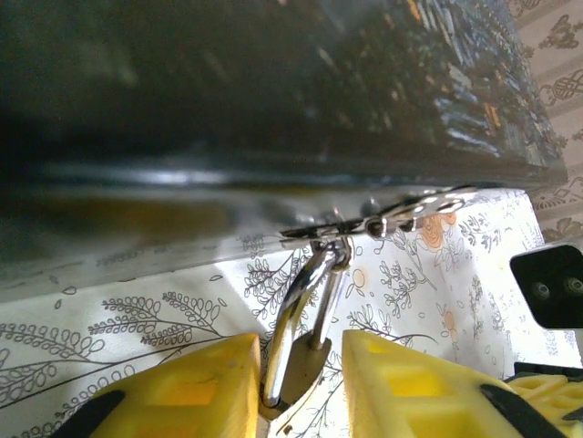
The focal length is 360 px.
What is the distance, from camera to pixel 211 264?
115 mm

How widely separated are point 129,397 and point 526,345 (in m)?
0.360

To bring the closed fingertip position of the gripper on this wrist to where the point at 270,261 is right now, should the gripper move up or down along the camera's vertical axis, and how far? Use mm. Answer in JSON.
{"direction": "up", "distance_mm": 19}

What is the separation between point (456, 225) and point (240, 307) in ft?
0.702

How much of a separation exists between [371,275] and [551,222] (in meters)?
0.487

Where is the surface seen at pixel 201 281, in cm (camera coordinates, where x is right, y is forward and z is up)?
(-2.9, 11.1, -1.9)

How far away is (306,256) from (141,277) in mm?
69

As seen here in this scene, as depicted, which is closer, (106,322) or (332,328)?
(106,322)

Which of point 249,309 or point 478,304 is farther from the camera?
point 478,304

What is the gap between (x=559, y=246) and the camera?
0.171m

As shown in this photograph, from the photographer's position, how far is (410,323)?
0.190 meters

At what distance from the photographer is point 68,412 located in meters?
0.079

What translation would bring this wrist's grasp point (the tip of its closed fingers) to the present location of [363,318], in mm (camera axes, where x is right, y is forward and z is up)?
(30, 69, -11)

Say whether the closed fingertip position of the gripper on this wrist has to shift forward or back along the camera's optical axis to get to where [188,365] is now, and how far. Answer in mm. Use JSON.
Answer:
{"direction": "back", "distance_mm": 20}

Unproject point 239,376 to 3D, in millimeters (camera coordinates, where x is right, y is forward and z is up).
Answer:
(-11, 69, -31)

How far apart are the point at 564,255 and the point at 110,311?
195mm

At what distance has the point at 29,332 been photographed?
0.257 ft

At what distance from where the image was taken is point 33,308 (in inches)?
3.15

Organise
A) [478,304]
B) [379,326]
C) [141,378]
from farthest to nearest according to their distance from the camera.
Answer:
[478,304] > [379,326] > [141,378]

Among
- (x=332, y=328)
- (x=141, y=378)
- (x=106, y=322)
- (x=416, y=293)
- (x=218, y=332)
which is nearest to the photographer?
(x=141, y=378)

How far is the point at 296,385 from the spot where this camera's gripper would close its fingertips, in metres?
0.015

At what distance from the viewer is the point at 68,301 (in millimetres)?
85

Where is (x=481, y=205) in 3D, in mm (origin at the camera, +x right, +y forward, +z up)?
(175, 331, 13)

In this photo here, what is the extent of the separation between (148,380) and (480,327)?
253 millimetres

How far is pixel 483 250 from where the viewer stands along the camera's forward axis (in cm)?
30.1

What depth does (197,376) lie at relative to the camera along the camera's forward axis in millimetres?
71

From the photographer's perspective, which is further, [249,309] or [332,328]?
[332,328]
